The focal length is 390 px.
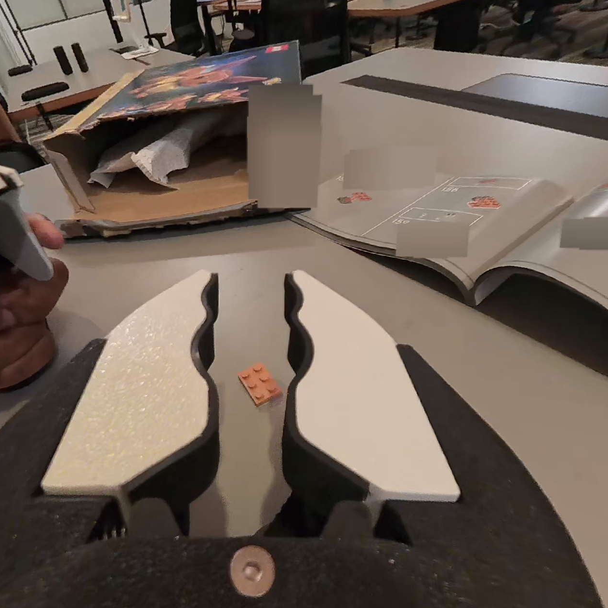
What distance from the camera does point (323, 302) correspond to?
0.11 metres

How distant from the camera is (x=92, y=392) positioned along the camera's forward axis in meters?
0.07

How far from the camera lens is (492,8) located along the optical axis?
14.973 feet

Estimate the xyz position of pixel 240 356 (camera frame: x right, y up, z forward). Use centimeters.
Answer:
(-4.1, -3.1, 23.1)

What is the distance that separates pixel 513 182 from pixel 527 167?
71 millimetres

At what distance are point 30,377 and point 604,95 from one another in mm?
608

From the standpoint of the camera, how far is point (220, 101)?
1.207ft

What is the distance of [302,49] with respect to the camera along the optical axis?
6.822 ft

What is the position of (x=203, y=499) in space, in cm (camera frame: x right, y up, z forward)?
(-4.7, -8.8, 17.1)

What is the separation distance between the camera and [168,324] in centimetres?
9.6

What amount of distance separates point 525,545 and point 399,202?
0.30 meters

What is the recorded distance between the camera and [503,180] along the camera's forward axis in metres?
0.32

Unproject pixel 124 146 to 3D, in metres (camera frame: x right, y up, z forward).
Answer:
(-0.209, 0.181, 0.418)

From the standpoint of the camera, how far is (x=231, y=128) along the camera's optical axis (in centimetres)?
48.5

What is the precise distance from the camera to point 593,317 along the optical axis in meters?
0.23

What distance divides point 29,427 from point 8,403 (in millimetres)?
206
